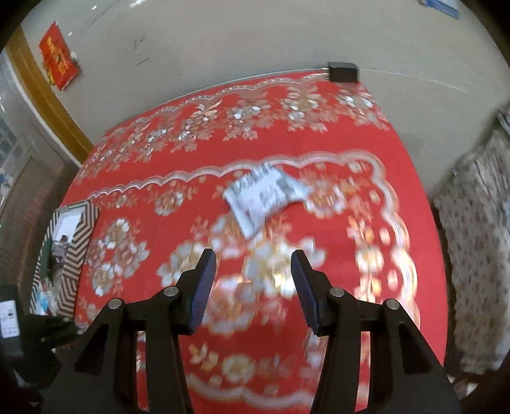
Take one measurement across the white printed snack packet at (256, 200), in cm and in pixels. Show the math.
True size ≈ 7.1 cm
Endpoints: (234, 216), (290, 176)
Apparent size = √((290 − 234)² + (216 − 176)²) = 69 px
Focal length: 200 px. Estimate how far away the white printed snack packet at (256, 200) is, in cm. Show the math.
Depth = focal length × true size ÷ apparent size = 200 × 7.1 ÷ 69 = 20.6 cm
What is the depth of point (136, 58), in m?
0.358
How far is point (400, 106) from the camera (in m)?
0.410
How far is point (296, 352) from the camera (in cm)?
12.9
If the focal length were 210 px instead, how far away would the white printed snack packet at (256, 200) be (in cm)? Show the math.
Depth = focal length × true size ÷ apparent size = 210 × 7.1 ÷ 69 = 21.6 cm
